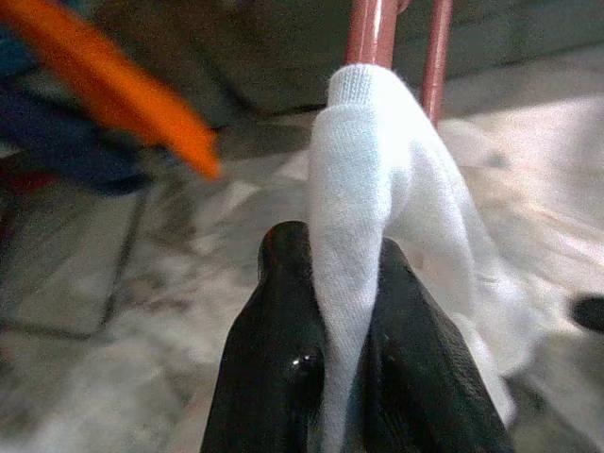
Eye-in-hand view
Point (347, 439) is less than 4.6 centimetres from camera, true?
No.

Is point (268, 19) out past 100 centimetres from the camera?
No.

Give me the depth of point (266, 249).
7.6 centimetres.

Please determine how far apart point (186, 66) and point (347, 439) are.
103.7 centimetres.

